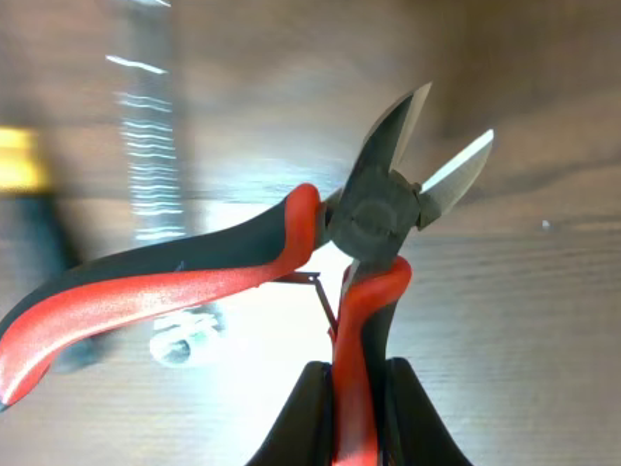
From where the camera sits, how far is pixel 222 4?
0.477 ft

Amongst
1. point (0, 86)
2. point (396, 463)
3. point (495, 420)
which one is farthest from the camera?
point (495, 420)

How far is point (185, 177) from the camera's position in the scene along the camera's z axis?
0.173 m

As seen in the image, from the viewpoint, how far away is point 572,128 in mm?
139

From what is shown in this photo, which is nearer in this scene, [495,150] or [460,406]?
[495,150]

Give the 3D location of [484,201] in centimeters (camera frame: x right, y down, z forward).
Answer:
(6.1, -1.1, 15.4)

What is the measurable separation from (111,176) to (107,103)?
0.090 feet

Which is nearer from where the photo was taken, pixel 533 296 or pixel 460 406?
pixel 533 296

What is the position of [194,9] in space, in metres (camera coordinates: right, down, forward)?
(-0.037, -0.071, 0.147)

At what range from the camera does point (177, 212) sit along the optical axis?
0.180 meters

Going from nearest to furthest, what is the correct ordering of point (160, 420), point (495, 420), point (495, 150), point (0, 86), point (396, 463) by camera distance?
point (396, 463) → point (495, 150) → point (0, 86) → point (495, 420) → point (160, 420)

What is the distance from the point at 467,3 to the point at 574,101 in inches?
1.78

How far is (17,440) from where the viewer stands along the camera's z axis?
259mm

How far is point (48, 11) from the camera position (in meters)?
0.157

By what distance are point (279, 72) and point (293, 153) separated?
27 millimetres

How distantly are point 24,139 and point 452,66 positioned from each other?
0.158m

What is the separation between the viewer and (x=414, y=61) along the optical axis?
0.461ft

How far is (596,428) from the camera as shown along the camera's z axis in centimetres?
18.5

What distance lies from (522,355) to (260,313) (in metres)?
0.108

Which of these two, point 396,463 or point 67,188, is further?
point 67,188

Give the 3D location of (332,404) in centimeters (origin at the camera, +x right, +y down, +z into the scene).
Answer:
(0.4, 3.1, 8.3)

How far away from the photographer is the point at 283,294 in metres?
0.186
